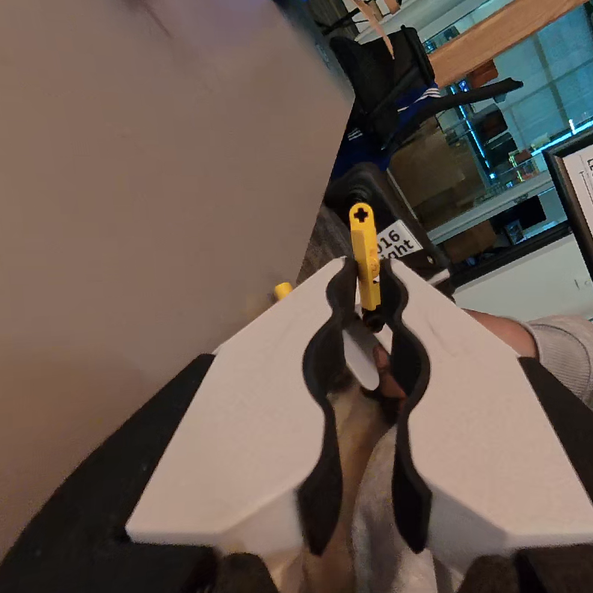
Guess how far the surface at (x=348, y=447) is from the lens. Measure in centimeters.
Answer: 25.0 centimeters
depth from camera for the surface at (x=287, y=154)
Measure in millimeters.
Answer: 337 millimeters
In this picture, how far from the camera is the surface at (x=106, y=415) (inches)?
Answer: 5.4 inches
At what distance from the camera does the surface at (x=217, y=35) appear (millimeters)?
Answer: 323 millimeters
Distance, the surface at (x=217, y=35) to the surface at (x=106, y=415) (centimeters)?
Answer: 27.0 centimeters
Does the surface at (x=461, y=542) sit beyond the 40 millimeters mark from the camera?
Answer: yes
